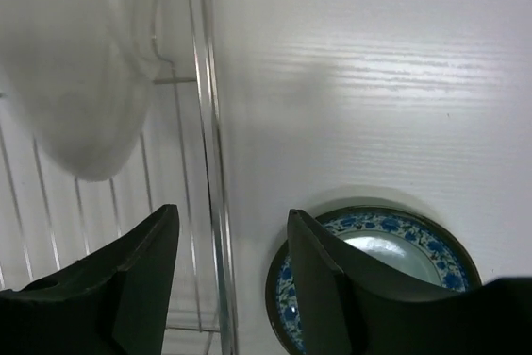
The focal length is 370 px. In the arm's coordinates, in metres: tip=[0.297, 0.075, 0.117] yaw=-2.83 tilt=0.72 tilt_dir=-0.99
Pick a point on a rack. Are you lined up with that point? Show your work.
Rack: pixel (10, 218)
Going straight down, the gripper lands at: (270, 164)
Error right in the image: about -0.234 m
Error up in the image: about -0.057 m
Image right, in the arm's axes = (cos(yaw), sin(yaw)) = (cos(-2.83), sin(-2.83)) = (-0.952, -0.307)
Image up, in the arm's axes = (-sin(yaw), cos(yaw)) = (0.307, -0.952)
Move = error right * image right + error up * image up = -0.234 * (-0.952, -0.307) + (-0.057) * (0.307, -0.952) = (0.205, 0.126) m
Goal = tip + move = (0.297, 0.075) + (0.205, 0.126) = (0.502, 0.201) m
Length of the move = sqrt(0.205^2 + 0.126^2) = 0.241 m
Lined up (within 0.02 m)? 0.241 >= 0.02, so no
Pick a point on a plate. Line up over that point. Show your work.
Plate: pixel (405, 240)
Going straight down, the gripper lands at: (270, 164)
Error right in the image: about 0.097 m
Error up in the image: about -0.051 m
Image right, in the arm's axes = (cos(yaw), sin(yaw)) = (cos(-2.83), sin(-2.83)) = (-0.952, -0.307)
Image up, in the arm's axes = (-sin(yaw), cos(yaw)) = (0.307, -0.952)
Move = error right * image right + error up * image up = 0.097 * (-0.952, -0.307) + (-0.051) * (0.307, -0.952) = (-0.108, 0.019) m
Goal = tip + move = (0.297, 0.075) + (-0.108, 0.019) = (0.189, 0.094) m
Length of the move = sqrt((-0.108)^2 + 0.019^2) = 0.110 m
Lined up to begin with (within 0.02 m)? 0.110 >= 0.02, so no
